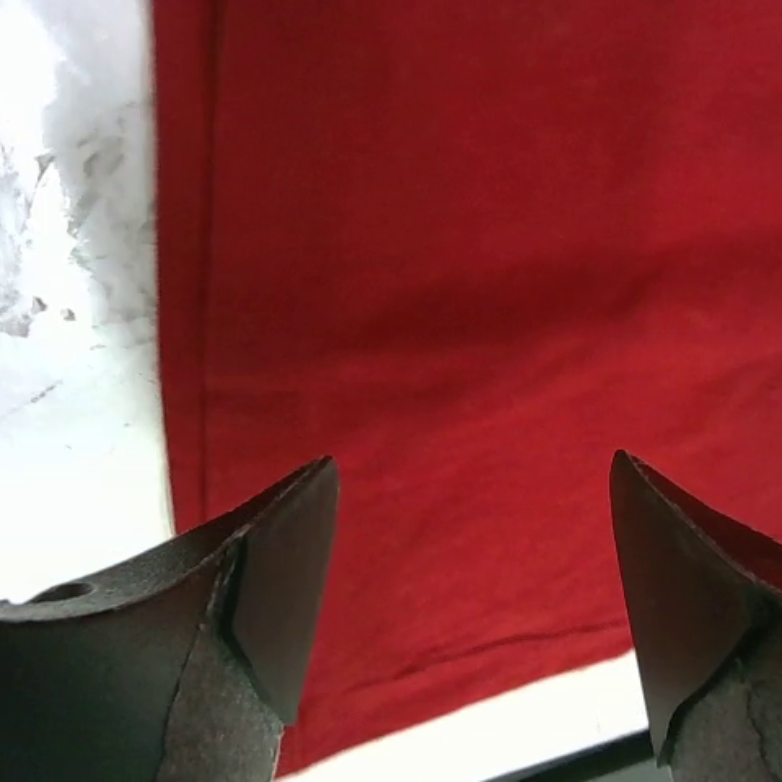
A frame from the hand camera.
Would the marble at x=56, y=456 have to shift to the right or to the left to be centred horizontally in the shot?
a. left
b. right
b.
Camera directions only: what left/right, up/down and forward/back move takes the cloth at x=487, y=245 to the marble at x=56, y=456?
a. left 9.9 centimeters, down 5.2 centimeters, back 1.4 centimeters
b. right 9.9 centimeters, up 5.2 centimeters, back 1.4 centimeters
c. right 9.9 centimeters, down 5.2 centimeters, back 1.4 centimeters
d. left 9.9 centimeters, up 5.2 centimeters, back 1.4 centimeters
a.
